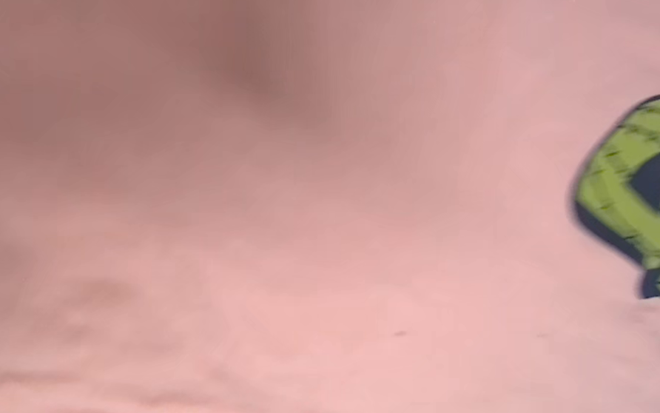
### Find the distance between the spot at pixel (358,297) and the camera. (in centimeters) Digits only.
17.5

### Depth of the spot at pixel (219,114) from the viewer? (in centimeters) Digits only.
13.6

### How much distance separates the camera from the spot at pixel (482,1)? (in centimeters) Digits only.
16.6

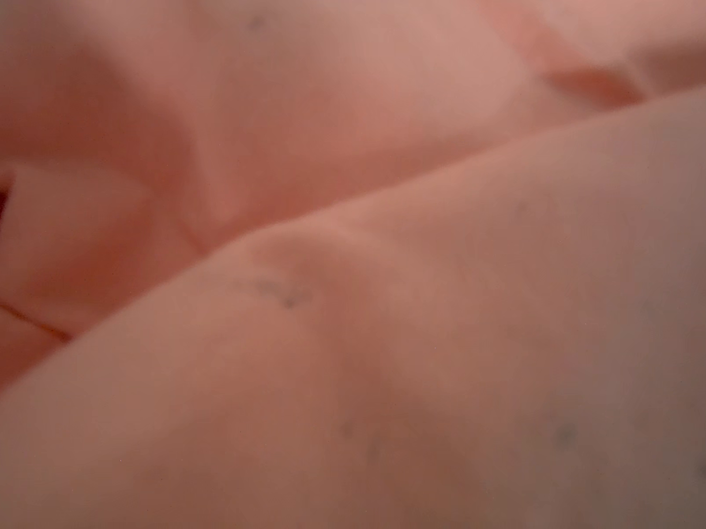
### Find the distance between the spot at pixel (337,512) and the camera. (in centimeters) Digits only.
6.0

### Depth of the spot at pixel (335,452) from the viewer? (in centimeters) Digits only.
6.3

### How much distance separates the camera from the spot at pixel (351,423)? (in centimeters) Digits only.
6.6

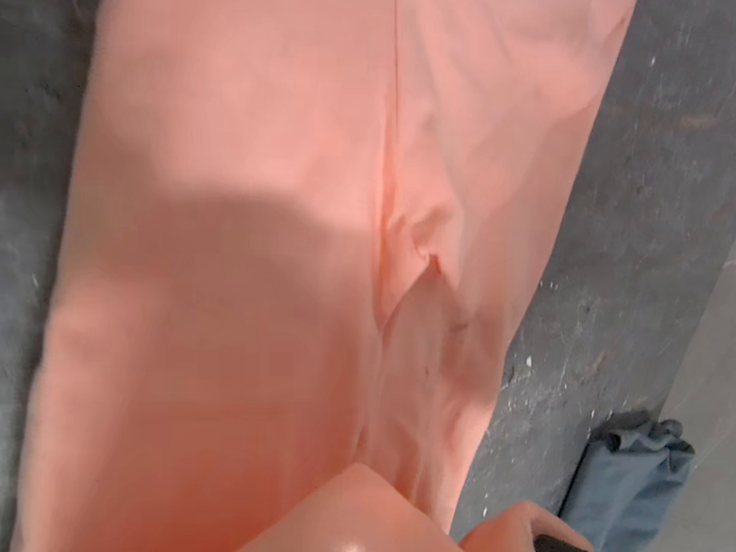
### Find the distance between the spot at pixel (581,447) and the camera. (in centimeters) Digits only.
45.4

### Depth of the spot at pixel (584,69) from the viewer? (in centimeters) Digits only.
24.5

### How much distance separates the camera from the spot at pixel (358,222)? (in centimeters) Digits only.
16.7

